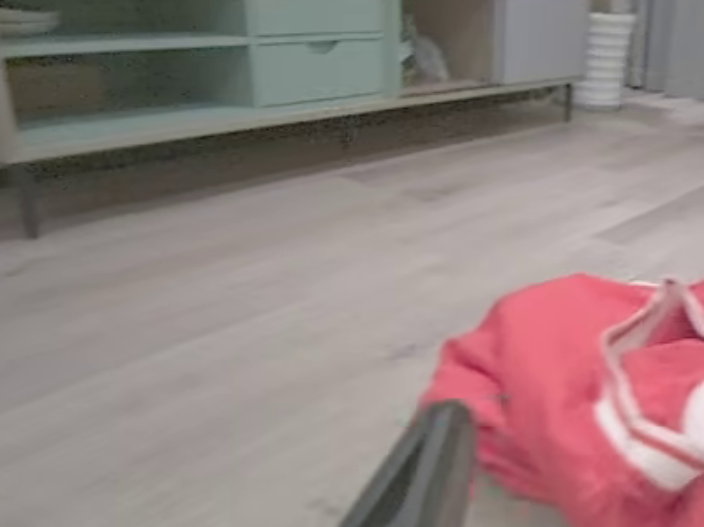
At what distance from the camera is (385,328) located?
1407 millimetres

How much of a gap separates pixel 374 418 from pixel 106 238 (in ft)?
2.987

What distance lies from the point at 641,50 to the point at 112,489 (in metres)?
3.562

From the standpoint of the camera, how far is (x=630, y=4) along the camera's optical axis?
3.940 meters

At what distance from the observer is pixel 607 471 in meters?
0.254

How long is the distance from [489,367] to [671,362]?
0.276 ft

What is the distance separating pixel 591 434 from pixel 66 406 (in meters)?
1.043

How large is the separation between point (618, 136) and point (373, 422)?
208.3 centimetres

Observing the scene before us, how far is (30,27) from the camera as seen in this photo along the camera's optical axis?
1.930m

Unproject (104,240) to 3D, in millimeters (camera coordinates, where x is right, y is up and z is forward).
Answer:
(-440, 34, 1863)

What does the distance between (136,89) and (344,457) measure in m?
1.484

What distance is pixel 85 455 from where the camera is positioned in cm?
110.0

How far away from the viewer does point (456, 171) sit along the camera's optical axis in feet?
7.801

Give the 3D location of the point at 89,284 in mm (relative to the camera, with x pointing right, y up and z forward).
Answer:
(-415, -44, 1641)

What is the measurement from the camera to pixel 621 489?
9.54 inches

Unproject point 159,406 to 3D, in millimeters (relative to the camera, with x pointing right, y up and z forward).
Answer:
(-232, -185, 1207)

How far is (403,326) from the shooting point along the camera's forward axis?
4.651ft

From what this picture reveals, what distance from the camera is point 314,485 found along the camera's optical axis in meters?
1.000
